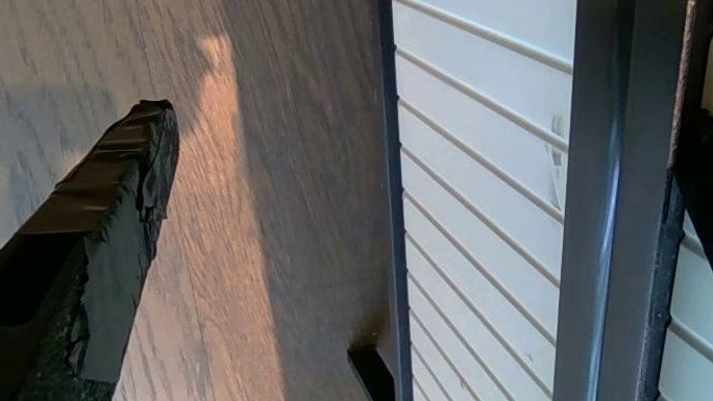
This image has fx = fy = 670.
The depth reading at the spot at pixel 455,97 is 8.8 inches.
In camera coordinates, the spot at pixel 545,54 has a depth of 6.5 inches.
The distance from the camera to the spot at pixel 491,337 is 9.4 inches.
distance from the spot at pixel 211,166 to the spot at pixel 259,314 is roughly 4.3 inches
